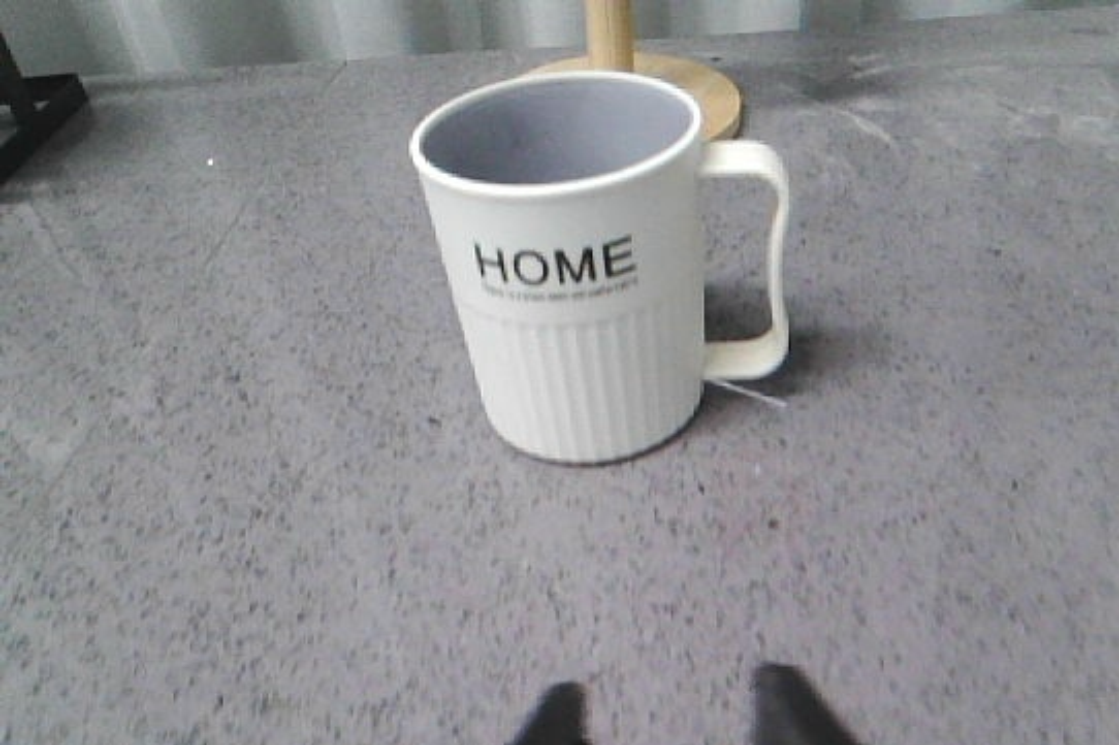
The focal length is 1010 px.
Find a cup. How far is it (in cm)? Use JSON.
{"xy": [539, 269], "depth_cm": 28.0}
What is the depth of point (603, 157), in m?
0.336
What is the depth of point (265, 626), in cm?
28.8
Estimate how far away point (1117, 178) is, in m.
0.457
